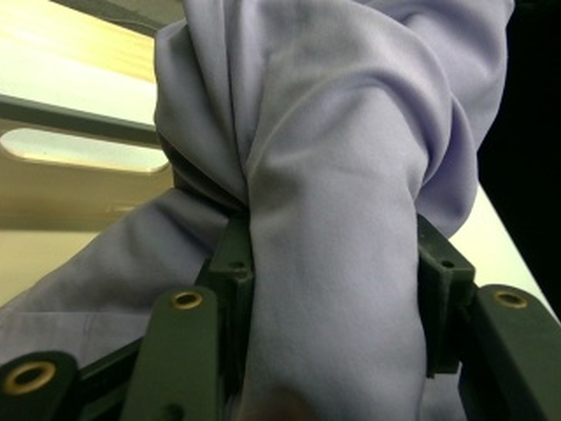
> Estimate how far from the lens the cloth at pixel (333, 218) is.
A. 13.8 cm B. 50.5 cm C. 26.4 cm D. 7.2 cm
D
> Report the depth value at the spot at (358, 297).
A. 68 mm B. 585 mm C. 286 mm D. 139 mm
A
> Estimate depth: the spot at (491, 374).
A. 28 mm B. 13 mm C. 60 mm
C
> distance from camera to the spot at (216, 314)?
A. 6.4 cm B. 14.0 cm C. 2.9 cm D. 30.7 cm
A
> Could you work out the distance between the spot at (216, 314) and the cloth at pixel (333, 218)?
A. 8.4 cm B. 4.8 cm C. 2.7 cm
C
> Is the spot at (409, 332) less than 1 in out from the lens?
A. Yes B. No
B
